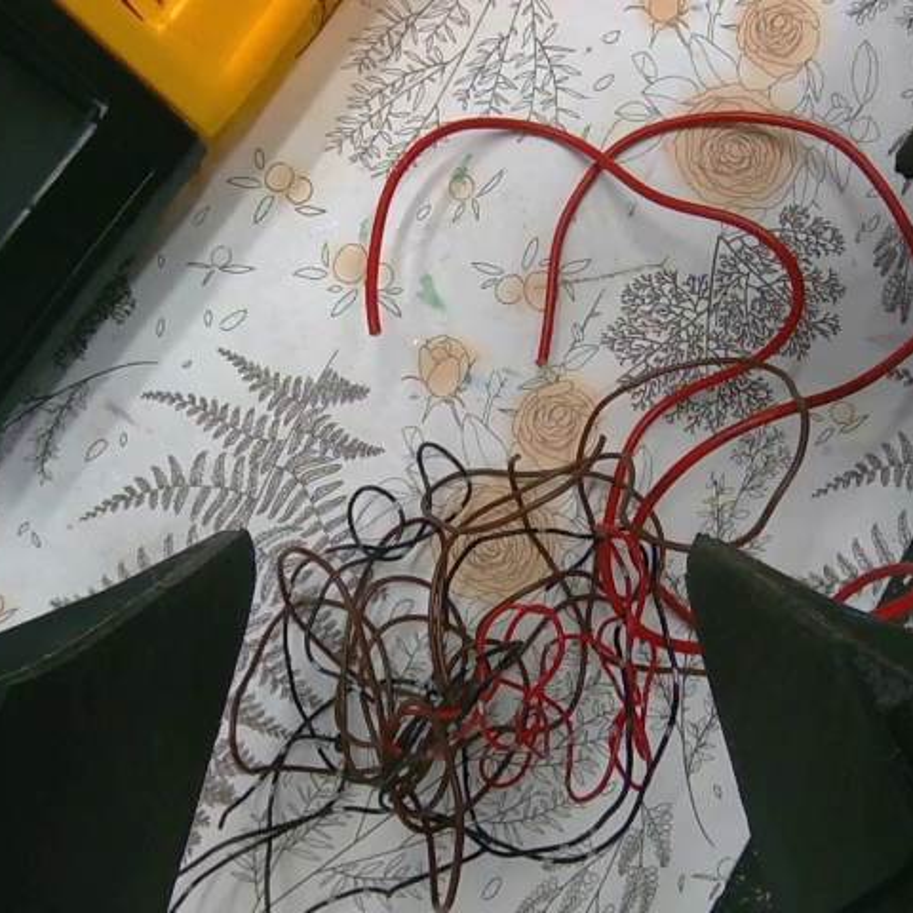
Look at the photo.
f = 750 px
[request] In a selfie-style mirrored version of this photo, is the yellow bin at pixel <202, 52> on the left side?
[reply] No
[request] Would a person facing the camera need to reach to their left to get the floral-printed table cover at pixel <233, 398>?
[reply] No
